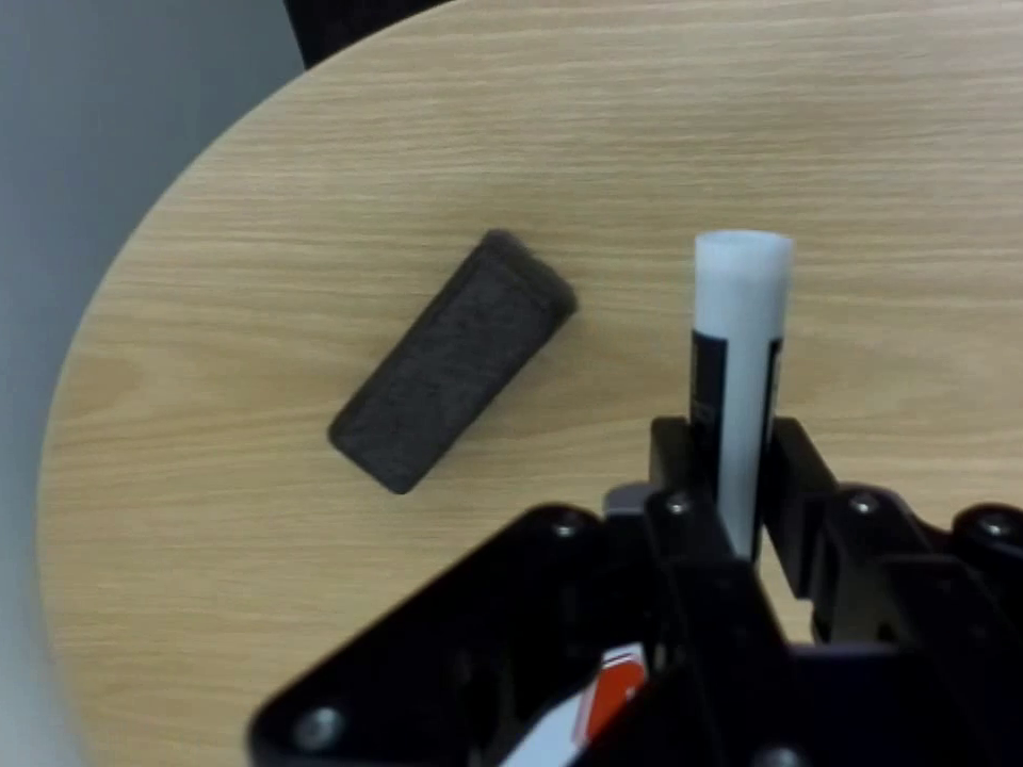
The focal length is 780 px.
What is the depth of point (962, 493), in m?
0.35
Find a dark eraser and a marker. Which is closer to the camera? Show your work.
Dark eraser: at (502, 305), depth: about 33.1 cm
Marker: at (743, 259), depth: about 14.6 cm
Depths: 14.6 < 33.1
Closer to the camera: marker
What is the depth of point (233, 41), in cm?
83.4
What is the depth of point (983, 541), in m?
0.12
